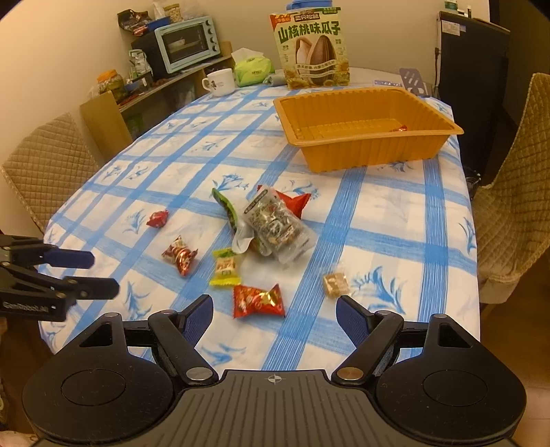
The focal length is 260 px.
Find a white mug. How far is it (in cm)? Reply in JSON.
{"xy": [218, 82], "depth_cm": 71.3}
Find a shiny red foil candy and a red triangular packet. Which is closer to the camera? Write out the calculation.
Shiny red foil candy: at (258, 301), depth ≈ 22.5 cm
Red triangular packet: at (294, 201), depth ≈ 28.7 cm
Compare the depths: 22.5 < 28.7
Closer to the camera: shiny red foil candy
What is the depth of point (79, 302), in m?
0.28
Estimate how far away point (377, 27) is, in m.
0.88
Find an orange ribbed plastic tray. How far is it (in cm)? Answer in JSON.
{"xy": [367, 151], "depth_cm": 33.2}
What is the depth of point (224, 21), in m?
1.18
